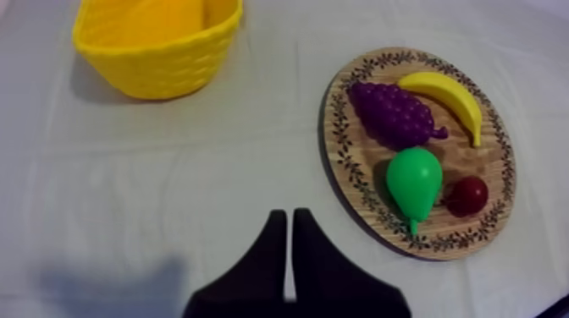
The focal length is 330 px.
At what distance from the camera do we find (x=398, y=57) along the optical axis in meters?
0.48

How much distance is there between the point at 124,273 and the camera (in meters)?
0.31

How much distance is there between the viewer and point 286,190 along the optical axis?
37.7 cm

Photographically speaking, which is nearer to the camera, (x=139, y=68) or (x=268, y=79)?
(x=139, y=68)

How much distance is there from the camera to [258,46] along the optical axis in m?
0.47

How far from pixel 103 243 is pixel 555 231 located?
644mm

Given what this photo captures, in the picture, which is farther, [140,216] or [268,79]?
[268,79]

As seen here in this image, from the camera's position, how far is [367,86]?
412 millimetres

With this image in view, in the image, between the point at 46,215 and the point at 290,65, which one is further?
the point at 290,65

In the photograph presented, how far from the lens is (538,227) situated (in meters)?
0.38

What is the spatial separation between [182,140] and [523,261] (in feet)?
1.63

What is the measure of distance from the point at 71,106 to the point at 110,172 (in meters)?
0.13

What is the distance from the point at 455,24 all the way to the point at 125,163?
65.1 cm

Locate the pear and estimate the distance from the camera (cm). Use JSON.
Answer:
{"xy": [414, 181], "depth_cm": 34.6}

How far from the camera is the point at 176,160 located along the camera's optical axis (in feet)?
1.23

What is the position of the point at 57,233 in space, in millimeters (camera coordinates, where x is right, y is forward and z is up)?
(-269, 314, -85)

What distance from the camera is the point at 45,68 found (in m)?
0.39

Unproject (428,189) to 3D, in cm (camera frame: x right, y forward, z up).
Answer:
(16.3, 34.3, -3.2)
